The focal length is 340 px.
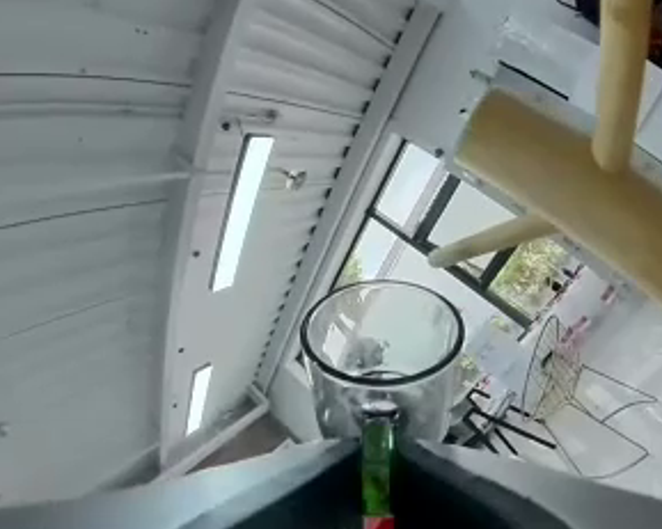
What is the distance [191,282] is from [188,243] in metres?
0.698

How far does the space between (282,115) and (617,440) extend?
299.8 cm

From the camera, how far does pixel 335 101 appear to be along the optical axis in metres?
2.835

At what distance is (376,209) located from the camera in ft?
12.712

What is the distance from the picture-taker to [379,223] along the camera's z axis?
384.9cm

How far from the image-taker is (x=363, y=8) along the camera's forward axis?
2.311 meters

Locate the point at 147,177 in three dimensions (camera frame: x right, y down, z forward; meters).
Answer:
(-0.962, -0.453, 1.713)

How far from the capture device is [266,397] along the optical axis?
518.1 cm

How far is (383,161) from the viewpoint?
3.497 metres

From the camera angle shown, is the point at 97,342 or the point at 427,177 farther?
the point at 427,177

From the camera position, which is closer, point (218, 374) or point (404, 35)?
point (404, 35)

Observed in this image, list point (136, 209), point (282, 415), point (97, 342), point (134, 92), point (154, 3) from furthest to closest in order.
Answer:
1. point (282, 415)
2. point (97, 342)
3. point (136, 209)
4. point (134, 92)
5. point (154, 3)

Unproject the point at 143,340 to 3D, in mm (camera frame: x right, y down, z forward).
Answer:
(-1589, 622, 2746)

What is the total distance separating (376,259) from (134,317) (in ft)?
8.452

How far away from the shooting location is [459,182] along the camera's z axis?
3.249 m

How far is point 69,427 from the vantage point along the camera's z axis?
2510 millimetres

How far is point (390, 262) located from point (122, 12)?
328.7 cm

